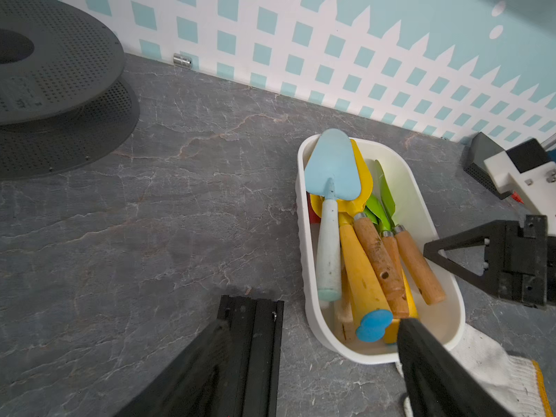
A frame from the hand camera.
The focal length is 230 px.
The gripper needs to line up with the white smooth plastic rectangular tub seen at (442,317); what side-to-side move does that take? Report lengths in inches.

right by 5

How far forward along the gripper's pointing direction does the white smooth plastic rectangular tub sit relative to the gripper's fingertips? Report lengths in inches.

4

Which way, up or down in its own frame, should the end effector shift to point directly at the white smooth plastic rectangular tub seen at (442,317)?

down

